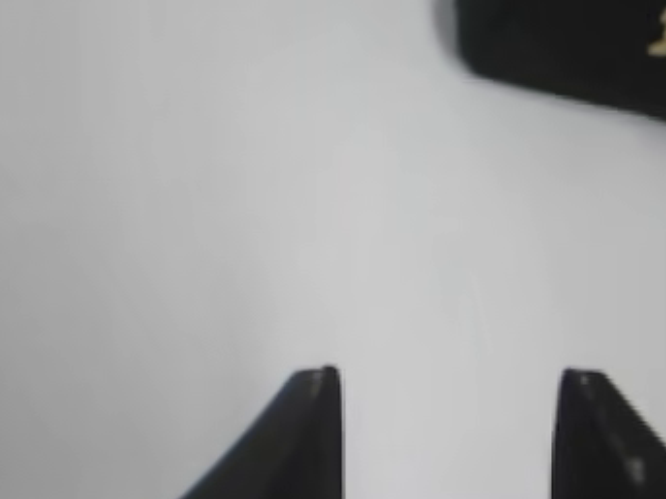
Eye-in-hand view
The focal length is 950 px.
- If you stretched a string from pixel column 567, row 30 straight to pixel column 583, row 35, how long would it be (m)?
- 0.006 m
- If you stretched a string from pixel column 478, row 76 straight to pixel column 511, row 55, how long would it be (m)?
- 0.014 m
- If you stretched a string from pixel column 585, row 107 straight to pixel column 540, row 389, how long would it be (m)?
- 0.095 m
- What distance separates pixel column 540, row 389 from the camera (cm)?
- 28.5 cm
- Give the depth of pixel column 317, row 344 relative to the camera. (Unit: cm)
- 27.5 cm
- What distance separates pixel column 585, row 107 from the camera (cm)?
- 30.8 cm
